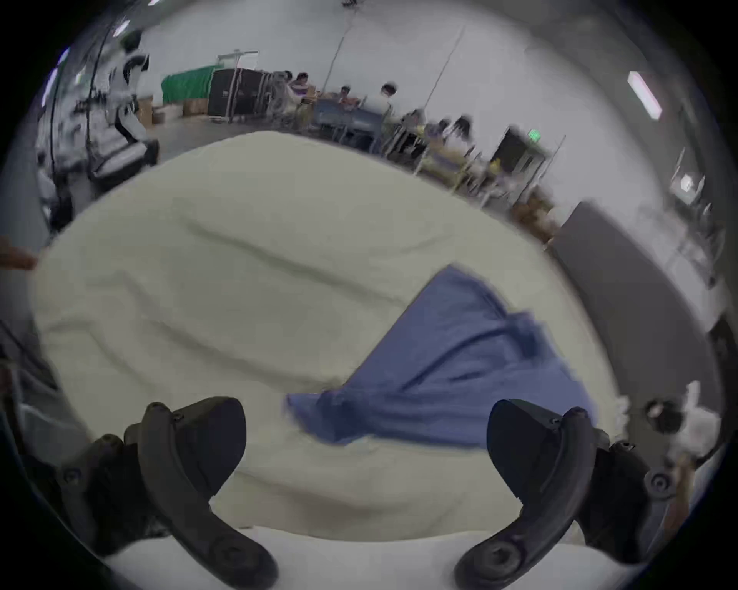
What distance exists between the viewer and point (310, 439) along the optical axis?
7.62 inches

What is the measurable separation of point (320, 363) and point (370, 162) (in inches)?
44.06

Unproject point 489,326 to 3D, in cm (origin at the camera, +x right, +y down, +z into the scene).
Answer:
(23.8, 5.9, 38.6)

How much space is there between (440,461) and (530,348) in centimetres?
31.7

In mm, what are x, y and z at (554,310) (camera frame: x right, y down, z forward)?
(640, 50, 578)

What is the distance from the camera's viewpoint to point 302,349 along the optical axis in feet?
0.858

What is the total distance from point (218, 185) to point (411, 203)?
63.2 cm

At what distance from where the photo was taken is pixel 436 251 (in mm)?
536

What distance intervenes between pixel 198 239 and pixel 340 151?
3.304 ft

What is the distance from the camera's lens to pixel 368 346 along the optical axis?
0.969 ft

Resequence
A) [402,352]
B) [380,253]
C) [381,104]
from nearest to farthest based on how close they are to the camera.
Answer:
1. [402,352]
2. [380,253]
3. [381,104]

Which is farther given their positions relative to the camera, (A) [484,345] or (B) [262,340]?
(A) [484,345]

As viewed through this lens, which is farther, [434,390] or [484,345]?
[484,345]

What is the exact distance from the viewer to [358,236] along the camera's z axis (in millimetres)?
470

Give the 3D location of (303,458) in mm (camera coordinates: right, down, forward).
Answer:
(-68, 167, 178)

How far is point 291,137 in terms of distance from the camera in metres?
1.045

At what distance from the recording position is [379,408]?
22.7 cm

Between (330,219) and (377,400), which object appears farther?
(330,219)

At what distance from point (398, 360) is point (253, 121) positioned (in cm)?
626.6

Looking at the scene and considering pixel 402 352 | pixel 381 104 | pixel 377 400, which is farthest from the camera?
pixel 381 104

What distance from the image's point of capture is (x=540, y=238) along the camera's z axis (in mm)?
4083

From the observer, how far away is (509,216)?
4.313 m

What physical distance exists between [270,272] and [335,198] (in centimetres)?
35.1
